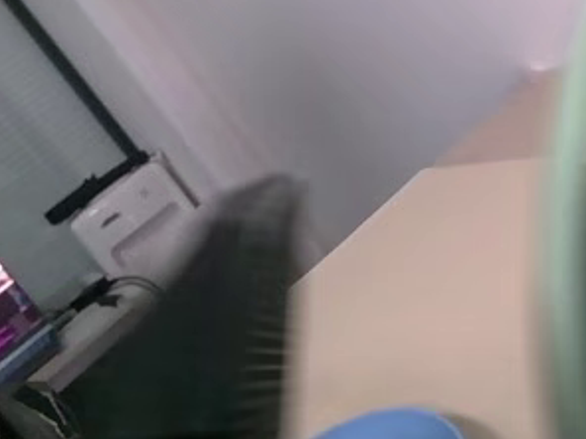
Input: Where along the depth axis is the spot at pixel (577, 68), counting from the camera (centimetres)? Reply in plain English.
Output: Close to 8.6 cm.
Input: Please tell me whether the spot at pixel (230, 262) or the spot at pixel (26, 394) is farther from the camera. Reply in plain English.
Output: It would be the spot at pixel (26, 394).
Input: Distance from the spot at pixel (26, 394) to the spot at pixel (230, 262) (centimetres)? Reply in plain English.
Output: They're about 22.2 cm apart.
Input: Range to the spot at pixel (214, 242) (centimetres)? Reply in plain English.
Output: It's 8.0 cm away.
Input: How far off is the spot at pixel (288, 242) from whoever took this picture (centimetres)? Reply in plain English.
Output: 8.2 cm from the camera.
